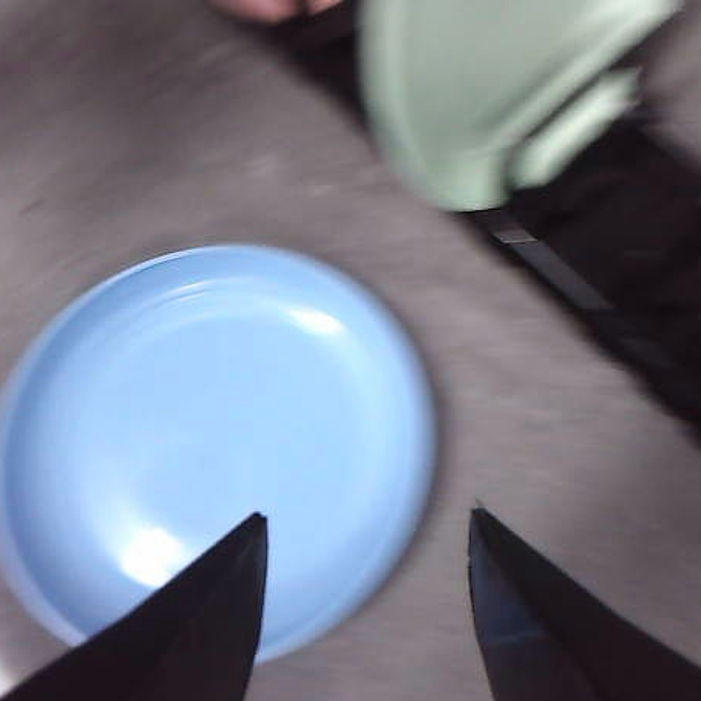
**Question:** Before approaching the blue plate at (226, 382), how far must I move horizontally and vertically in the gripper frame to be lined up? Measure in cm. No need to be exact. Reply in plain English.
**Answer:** Move 7 centimeters left and 6 centimeters down.

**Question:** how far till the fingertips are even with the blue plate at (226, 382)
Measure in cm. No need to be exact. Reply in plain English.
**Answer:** 22 centimeters forward.

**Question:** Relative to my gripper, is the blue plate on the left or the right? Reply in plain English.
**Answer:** I'm going with left.

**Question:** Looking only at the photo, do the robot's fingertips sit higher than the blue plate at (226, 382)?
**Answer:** No.

